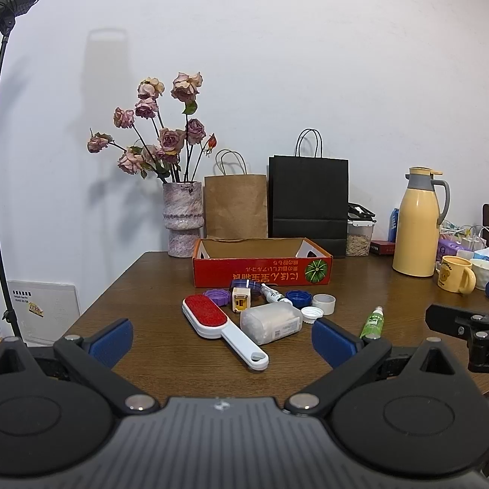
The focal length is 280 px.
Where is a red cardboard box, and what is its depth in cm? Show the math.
Pixel: (269, 260)
Endpoints: (193, 263), (331, 261)
Size in pixels = sqrt((331 - 193)^2 + (263 - 261)^2) = 138 px
Actual size: about 32.1 cm
Depth = focal length * actual size / size in pixels = 280 * 32.1 / 138 = 65.1 cm
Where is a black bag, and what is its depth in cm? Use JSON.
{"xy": [307, 189], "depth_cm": 83.0}
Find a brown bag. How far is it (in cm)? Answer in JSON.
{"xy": [236, 199], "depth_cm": 88.9}
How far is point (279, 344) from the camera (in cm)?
40.6
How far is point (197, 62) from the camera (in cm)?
82.6
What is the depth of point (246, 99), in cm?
86.0
